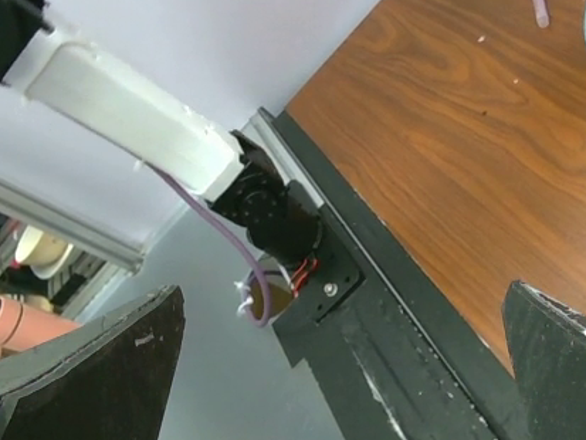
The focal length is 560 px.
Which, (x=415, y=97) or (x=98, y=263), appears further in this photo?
(x=98, y=263)

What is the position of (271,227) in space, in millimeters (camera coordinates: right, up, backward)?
(-20, -8, -552)

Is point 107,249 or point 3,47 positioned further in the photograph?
point 107,249

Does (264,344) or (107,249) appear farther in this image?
(107,249)

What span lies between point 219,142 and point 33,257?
0.832m

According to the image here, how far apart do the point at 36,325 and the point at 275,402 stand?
0.446 metres

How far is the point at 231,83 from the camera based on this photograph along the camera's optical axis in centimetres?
81.1

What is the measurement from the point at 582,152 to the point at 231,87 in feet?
1.670

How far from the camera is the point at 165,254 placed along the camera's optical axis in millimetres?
845

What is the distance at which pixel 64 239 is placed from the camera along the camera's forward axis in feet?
2.705

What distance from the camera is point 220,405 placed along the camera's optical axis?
0.607 meters

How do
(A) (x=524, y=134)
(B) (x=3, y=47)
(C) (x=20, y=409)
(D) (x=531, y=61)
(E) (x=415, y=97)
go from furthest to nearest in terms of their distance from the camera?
(E) (x=415, y=97) > (D) (x=531, y=61) > (A) (x=524, y=134) > (B) (x=3, y=47) > (C) (x=20, y=409)

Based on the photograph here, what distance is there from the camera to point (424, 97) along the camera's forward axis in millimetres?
619

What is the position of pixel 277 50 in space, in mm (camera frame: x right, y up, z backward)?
(-21, 241, -804)

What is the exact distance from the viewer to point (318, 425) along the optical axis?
1.658 ft

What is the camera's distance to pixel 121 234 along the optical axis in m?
0.880

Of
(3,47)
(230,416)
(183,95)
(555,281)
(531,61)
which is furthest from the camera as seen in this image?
(183,95)

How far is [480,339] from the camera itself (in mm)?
439

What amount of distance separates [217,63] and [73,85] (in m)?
0.380

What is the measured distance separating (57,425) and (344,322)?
46.6 centimetres

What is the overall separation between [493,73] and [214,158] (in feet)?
0.978

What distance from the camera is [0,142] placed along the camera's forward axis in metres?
0.753

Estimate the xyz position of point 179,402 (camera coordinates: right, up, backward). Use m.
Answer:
(-0.131, -0.212, -0.658)
